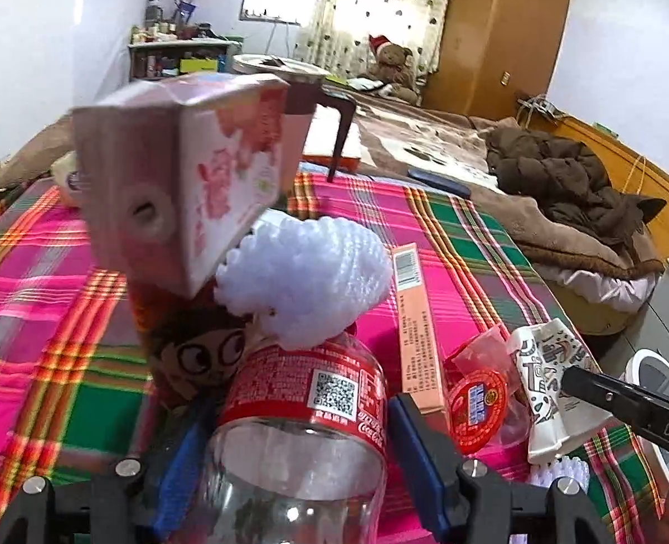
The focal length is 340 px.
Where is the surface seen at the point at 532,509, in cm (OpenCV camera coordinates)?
(5.2, 5.6, 6.0)

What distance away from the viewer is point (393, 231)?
33.1 cm

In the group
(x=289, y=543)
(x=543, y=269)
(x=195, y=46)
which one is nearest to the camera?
(x=289, y=543)

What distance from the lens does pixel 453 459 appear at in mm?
78

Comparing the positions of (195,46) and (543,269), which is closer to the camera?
(543,269)

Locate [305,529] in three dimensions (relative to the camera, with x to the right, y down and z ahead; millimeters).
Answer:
(-5, 60, 64)

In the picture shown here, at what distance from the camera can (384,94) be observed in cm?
217.3

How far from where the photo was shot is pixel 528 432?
0.551 feet

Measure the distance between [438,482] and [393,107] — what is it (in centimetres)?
171.8

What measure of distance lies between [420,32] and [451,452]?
2823 millimetres

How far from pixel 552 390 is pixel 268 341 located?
167mm

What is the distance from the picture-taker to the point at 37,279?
174 millimetres

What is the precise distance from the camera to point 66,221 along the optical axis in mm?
232

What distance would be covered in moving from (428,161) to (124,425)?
35.74 inches

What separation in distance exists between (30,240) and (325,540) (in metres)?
0.303

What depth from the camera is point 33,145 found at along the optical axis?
444 millimetres

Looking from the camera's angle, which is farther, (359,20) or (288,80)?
(359,20)

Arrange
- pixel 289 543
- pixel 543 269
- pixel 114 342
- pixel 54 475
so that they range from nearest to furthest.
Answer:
pixel 289 543 → pixel 54 475 → pixel 114 342 → pixel 543 269

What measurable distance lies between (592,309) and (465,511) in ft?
3.116

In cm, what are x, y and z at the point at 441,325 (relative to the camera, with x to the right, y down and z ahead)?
(7.7, 3.6, 23.4)

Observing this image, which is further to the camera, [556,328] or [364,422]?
[556,328]

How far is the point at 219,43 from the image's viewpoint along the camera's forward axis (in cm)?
180.3

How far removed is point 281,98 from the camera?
103 mm
